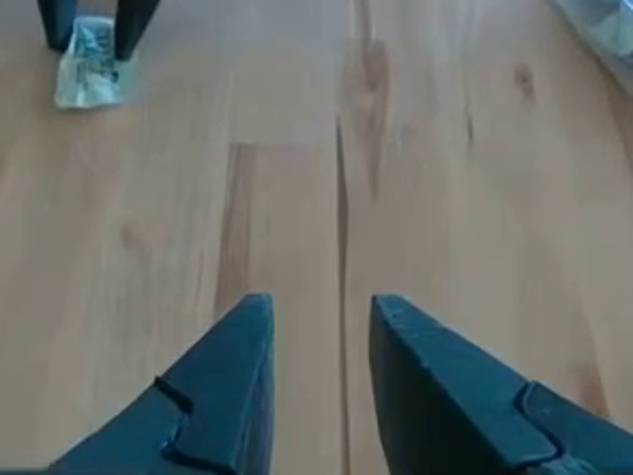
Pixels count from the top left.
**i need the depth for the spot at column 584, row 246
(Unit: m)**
0.269 metres

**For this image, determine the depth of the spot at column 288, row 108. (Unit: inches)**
11.6 inches

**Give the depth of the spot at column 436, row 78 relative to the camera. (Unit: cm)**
31.0 centimetres

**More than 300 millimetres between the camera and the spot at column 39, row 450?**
no

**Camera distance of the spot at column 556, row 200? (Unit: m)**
0.279 metres

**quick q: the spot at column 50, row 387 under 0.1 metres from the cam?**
no

